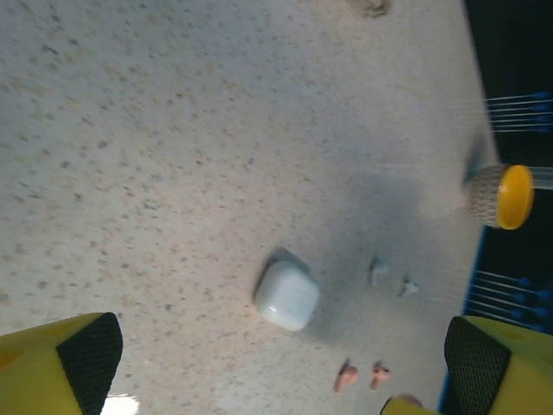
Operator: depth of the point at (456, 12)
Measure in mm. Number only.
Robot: 477
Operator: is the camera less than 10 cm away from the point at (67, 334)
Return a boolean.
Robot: True
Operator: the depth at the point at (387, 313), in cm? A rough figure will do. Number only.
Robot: 43
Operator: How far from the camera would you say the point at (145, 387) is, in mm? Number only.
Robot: 191
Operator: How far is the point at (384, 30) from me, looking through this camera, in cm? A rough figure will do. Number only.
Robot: 33
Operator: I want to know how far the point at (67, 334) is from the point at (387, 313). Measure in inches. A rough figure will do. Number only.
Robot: 16
